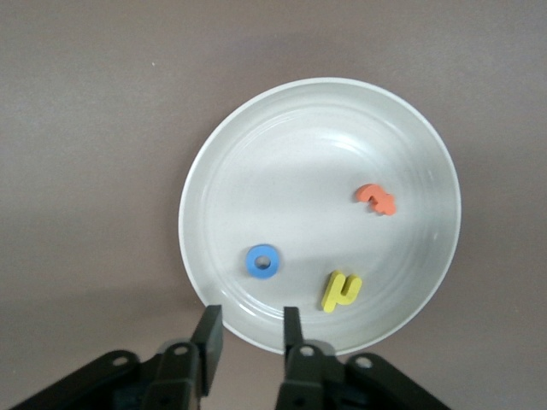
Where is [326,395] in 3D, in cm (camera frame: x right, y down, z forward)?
(1.6, 6.1, 10.5)

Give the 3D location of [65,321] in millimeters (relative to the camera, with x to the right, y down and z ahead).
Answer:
(-160, 88, 249)

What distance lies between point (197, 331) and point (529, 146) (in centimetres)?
28.4

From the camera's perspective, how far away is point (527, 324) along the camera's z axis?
11.47 inches

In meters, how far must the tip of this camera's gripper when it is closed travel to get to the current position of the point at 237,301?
0.086

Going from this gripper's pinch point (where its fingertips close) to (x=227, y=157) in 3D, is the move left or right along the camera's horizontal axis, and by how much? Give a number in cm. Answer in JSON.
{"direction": "left", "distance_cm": 2.2}

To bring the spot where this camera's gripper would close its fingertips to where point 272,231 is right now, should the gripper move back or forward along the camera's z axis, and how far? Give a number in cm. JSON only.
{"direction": "forward", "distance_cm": 8.3}

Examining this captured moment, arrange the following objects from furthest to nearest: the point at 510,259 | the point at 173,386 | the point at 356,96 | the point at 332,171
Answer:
the point at 510,259 → the point at 332,171 → the point at 356,96 → the point at 173,386

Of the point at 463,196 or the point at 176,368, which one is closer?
the point at 176,368

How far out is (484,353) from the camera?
0.960 feet

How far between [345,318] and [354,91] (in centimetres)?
17.0

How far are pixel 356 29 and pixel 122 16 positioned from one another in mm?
158

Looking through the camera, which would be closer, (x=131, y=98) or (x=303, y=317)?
(x=131, y=98)

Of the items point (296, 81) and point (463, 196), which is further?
point (463, 196)

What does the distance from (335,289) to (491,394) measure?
0.631 ft

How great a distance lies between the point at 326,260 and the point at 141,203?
144 millimetres

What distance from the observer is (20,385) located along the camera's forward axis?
25.4 centimetres

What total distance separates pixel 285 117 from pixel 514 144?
0.186m

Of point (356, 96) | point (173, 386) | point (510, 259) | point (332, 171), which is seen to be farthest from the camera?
point (510, 259)

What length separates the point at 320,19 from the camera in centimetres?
22.7

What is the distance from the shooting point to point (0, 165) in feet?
0.733

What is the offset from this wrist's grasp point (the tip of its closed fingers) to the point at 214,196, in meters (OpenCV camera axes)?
(-0.032, -0.066, 0.067)

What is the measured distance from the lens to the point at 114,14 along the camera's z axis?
0.214m

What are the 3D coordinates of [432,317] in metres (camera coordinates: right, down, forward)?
(0.134, 0.095, 0.280)

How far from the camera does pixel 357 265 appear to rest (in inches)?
10.23

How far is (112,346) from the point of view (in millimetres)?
256

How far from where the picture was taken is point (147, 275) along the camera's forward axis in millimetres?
248
